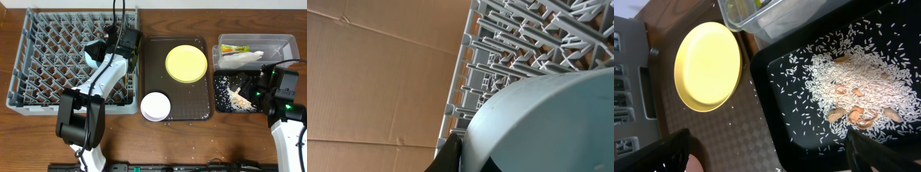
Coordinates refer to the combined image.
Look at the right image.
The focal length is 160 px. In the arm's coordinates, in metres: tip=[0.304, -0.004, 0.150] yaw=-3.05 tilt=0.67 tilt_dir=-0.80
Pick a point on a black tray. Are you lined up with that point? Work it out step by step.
Black tray: at (772, 119)
Where the gripper would land, going straight down: (813, 115)
Gap right in the picture ≈ -0.060 m
Gap up in the picture ≈ -0.008 m
Picture right, in the arm's axes = (cos(yaw), sin(yaw)) = (cos(-3.05), sin(-3.05)) = (-0.996, -0.091)
Picture up, in the arm's axes = (-sin(yaw), cos(yaw)) = (0.091, -0.996)
Move = gap right × picture right + gap up × picture up = -0.060 × (-0.996, -0.091) + (-0.008) × (0.091, -0.996) = (0.059, 0.013) m
New position = tip + move = (0.304, -0.004) + (0.059, 0.013) = (0.363, 0.009) m
Distance to move = √(0.059² + 0.013²) = 0.060 m
Lined up (within 0.02 m)? 0.060 ≥ 0.02, so no
